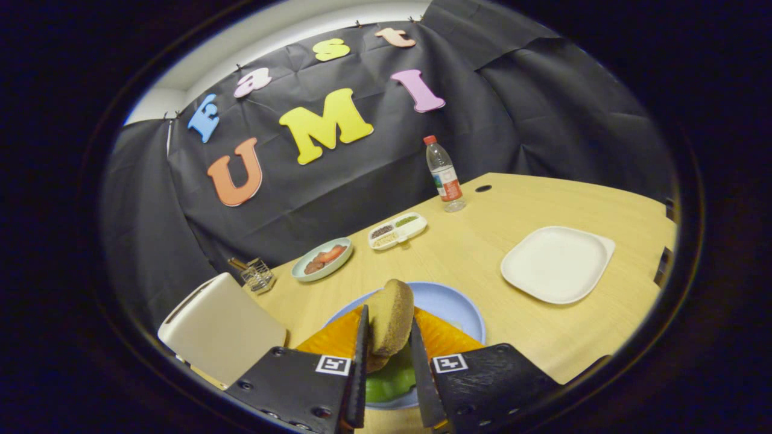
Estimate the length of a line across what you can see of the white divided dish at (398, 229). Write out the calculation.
Actual size ≈ 17.5 cm
Opposite edges: (368, 243), (425, 218)
Size in the image = √((425 − 368)² + (243 − 218)²) = 62 px
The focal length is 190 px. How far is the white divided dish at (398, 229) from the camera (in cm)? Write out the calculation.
Depth = focal length × actual size / size in the image = 190 × 17.5 / 62 = 53.6 cm
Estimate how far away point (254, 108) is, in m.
0.607
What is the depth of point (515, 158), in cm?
82.6
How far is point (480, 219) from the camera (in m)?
0.416
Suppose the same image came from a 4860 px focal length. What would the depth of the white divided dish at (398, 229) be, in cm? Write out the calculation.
Depth = focal length × actual size / size in the image = 4860 × 17.5 / 62 = 1371.8 cm
